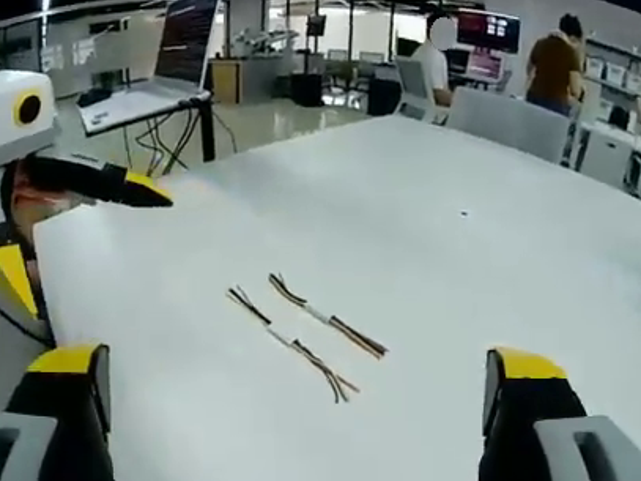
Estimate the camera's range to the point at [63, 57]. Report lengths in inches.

139.2 in

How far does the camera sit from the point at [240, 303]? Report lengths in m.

0.348 m

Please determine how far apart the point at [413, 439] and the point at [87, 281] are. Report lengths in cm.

39.7 cm

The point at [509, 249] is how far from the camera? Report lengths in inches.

18.1 in

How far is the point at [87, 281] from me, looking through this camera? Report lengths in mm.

343 mm

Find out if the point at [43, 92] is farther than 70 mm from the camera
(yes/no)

yes

